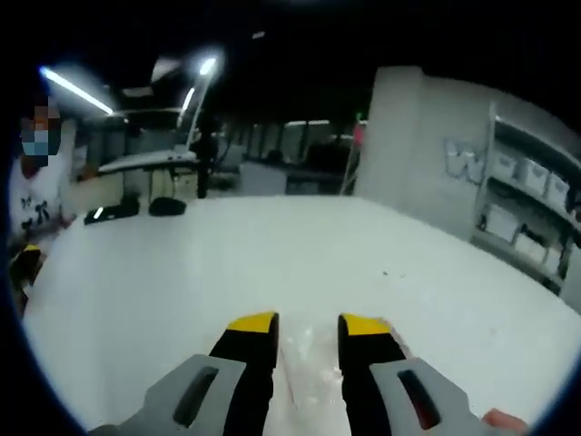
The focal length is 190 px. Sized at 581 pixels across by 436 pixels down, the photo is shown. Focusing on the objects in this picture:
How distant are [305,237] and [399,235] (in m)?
0.31

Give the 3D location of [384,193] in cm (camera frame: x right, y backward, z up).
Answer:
(119.0, -261.0, 47.9)

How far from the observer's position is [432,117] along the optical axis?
6.279ft

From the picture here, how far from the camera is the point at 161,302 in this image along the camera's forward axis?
0.16 meters

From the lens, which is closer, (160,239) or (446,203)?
(160,239)

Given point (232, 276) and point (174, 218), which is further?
point (174, 218)

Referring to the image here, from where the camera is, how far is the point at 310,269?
11.36 inches

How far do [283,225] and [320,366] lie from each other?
1.080 ft

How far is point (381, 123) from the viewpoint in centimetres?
240.2

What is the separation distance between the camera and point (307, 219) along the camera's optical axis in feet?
1.67

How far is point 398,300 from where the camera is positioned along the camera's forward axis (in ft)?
0.79

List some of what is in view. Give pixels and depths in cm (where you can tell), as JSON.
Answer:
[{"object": "person", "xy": [32, 191]}, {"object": "table", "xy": [182, 272], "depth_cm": 21.5}, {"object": "clear bag", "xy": [306, 364]}]

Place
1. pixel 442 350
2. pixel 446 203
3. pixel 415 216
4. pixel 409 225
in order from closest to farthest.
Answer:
pixel 442 350 → pixel 409 225 → pixel 446 203 → pixel 415 216

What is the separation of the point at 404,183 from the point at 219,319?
2753mm

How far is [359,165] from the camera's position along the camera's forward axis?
280.4 centimetres

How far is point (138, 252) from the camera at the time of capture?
0.22 metres

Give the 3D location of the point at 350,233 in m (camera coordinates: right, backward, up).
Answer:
(0.118, -0.463, -0.017)

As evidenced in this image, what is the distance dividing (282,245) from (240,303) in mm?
161
